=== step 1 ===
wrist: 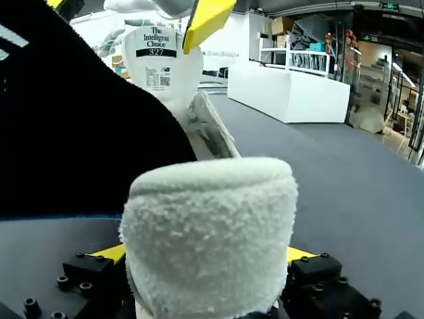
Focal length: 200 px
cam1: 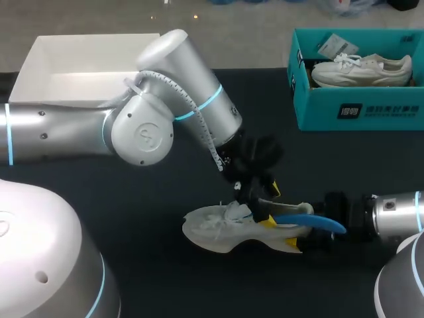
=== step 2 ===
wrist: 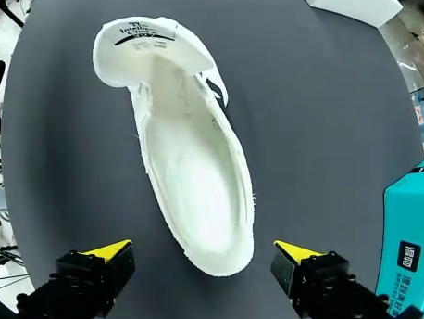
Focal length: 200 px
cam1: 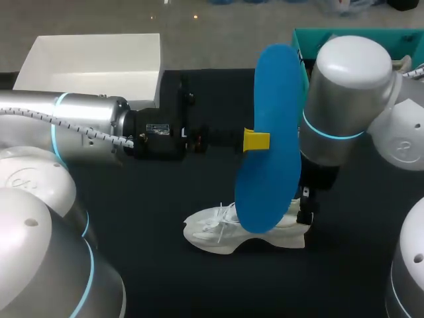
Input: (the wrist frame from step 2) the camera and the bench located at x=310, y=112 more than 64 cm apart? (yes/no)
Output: No.
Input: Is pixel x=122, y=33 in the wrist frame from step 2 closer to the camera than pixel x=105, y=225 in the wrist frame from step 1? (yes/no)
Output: Yes.
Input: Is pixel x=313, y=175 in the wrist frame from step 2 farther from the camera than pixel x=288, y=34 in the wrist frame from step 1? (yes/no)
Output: No.
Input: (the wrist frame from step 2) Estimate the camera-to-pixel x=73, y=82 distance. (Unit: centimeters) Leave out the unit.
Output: 22.8
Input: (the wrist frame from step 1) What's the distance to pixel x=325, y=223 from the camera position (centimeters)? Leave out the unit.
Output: 17.4
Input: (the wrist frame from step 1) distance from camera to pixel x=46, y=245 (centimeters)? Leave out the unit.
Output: 12.6
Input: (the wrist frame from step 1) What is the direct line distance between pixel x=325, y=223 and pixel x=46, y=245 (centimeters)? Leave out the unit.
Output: 29.1
